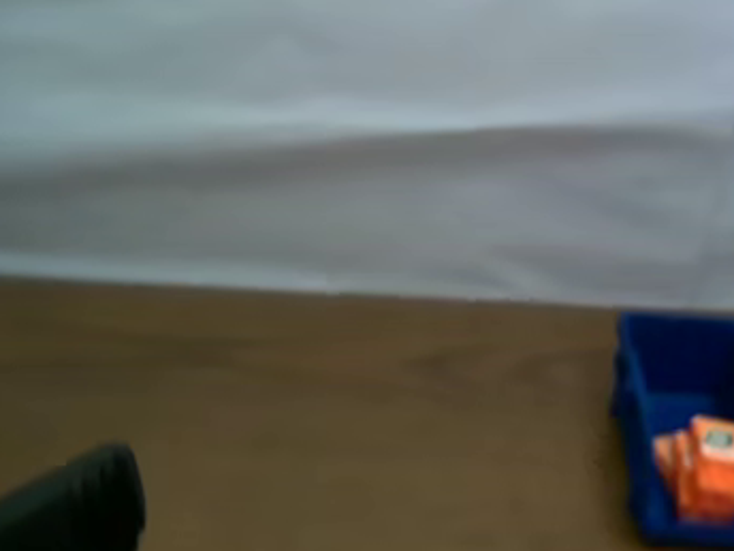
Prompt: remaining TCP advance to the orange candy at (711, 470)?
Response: 282 millimeters

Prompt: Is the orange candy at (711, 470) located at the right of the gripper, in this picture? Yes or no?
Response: yes

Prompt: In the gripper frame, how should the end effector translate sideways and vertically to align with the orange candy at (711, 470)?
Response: right 150 millimeters, down 272 millimeters

